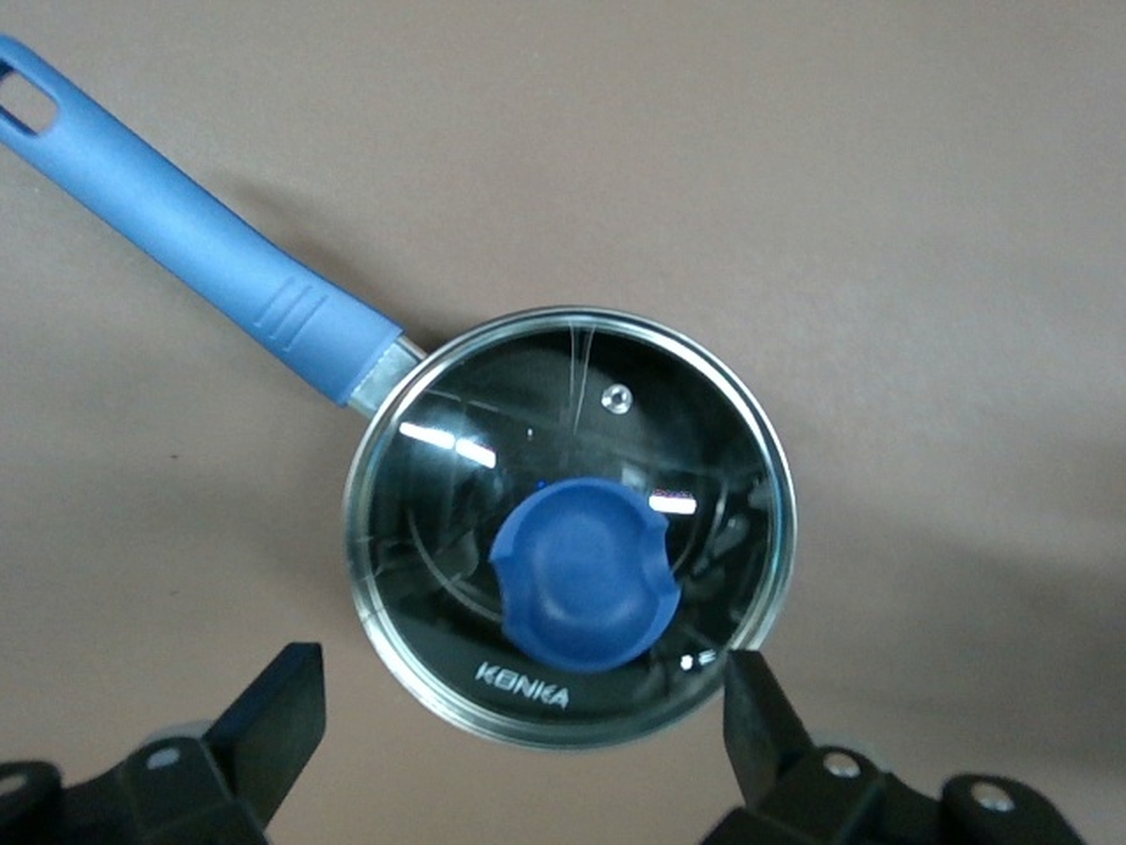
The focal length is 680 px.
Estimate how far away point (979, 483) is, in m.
0.364
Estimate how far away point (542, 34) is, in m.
0.326
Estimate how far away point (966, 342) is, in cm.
35.7
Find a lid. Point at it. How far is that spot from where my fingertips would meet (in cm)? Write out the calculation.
Where the fingertips would meet: pixel (525, 688), depth: about 16.4 cm
Lid: pixel (569, 502), depth: about 20.7 cm
Forward = object depth - fingertip depth = 20.7 - 16.4 = 4.3 cm
Right of the fingertips: about 1.1 cm
Down from the fingertips: about -4.0 cm
Distance = sqrt(forward^2 + right^2 + down^2) = sqrt(4.3^2 + 1.1^2 + (-4.0)^2) = 6.0 cm
